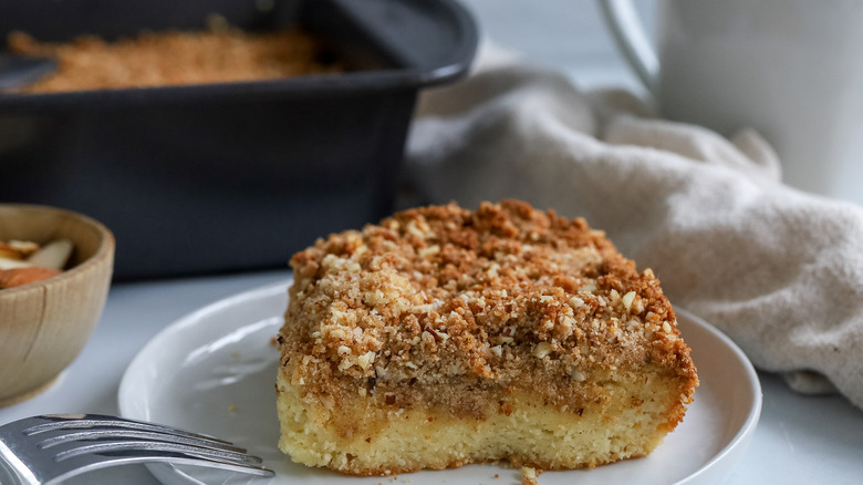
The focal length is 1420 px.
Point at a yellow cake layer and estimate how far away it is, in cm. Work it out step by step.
Location: (470, 436)
Opposite edges: (281, 440), (673, 423)
Size in the image = √((673 - 281)² + (440 - 423)²) = 392 px
True size ≈ 8.7 cm
Distance from the camera = focal length × true size / size in the image = 1420 × 8.7 / 392 = 31.5 cm
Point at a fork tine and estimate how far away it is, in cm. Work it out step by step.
Location: (133, 435)
Opposite edges: (42, 440), (243, 449)
Size in the image = √((243 - 42)² + (449 - 440)²) = 201 px
True size ≈ 4.3 cm
Distance from the camera = focal length × true size / size in the image = 1420 × 4.3 / 201 = 30.4 cm
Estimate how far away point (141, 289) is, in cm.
41.6
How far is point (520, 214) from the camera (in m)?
0.372
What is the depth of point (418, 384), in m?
0.315
